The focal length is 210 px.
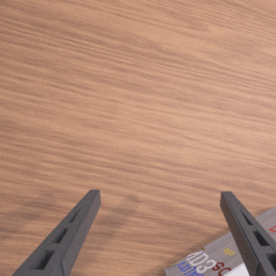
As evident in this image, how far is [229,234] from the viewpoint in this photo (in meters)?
0.17

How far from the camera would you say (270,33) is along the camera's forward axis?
0.22 m

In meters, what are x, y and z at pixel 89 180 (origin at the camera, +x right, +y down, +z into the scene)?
(-0.037, 0.033, 0.169)

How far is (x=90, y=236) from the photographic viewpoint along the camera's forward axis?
161 millimetres

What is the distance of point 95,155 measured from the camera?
0.17 meters

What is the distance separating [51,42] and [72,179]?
116 mm

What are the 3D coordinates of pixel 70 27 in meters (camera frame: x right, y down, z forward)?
(-0.057, -0.096, 0.193)

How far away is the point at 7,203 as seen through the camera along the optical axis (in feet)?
0.53

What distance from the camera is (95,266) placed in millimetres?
158

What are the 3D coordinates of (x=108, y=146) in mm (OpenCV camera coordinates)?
(-23, 7, 176)

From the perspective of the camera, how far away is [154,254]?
0.533 feet

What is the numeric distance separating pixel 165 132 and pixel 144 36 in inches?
3.68

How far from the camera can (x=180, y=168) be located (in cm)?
17.8

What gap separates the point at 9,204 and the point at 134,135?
10.2 centimetres

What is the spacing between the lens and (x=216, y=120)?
189 millimetres
